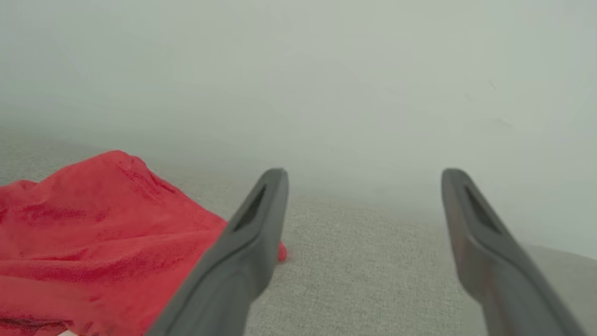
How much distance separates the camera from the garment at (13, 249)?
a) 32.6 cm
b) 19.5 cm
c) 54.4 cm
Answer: a)
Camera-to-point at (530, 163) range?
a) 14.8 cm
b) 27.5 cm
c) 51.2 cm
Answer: c)
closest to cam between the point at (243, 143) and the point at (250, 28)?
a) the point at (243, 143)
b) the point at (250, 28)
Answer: b)
